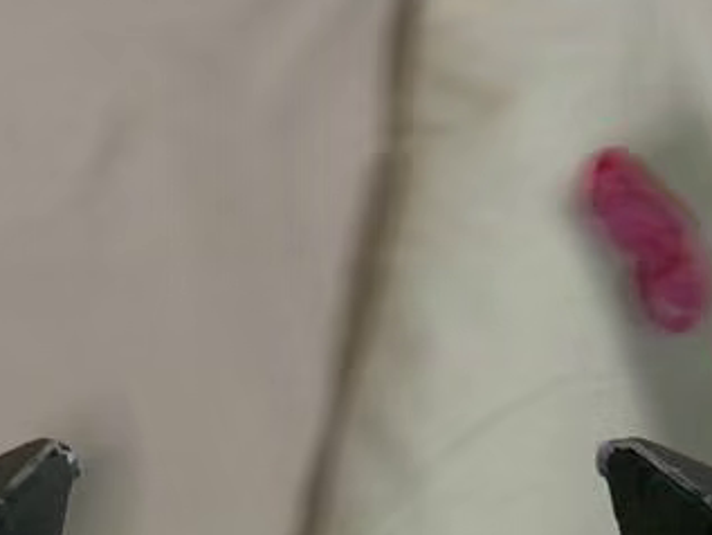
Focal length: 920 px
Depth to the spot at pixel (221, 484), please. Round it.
The spot at pixel (221, 484) sits 33 cm from the camera.
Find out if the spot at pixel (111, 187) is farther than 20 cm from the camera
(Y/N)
Y.
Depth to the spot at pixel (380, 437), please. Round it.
The distance between the lens and the spot at pixel (380, 437) is 33 cm.
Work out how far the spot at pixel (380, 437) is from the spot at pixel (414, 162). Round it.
A straight line from the spot at pixel (380, 437) to the spot at pixel (414, 162) would be 12 cm long.
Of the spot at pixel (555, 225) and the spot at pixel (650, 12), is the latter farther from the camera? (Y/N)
Y.
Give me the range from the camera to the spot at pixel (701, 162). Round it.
In camera coordinates, the spot at pixel (701, 162) has a depth of 45 cm.
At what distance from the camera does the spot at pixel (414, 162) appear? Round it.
The spot at pixel (414, 162) has a depth from the camera of 39 cm.
